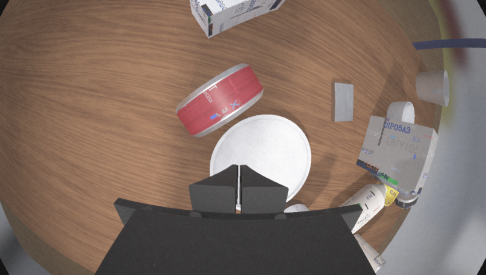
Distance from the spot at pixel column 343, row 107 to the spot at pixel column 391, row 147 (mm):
111
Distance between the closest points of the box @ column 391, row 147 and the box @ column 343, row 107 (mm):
60
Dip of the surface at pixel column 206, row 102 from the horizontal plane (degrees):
14
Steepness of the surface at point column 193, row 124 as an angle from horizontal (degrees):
46
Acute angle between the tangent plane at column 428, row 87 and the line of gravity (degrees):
5
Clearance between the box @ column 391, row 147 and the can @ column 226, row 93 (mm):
235
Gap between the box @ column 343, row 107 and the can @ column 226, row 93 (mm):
130
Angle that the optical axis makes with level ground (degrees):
73
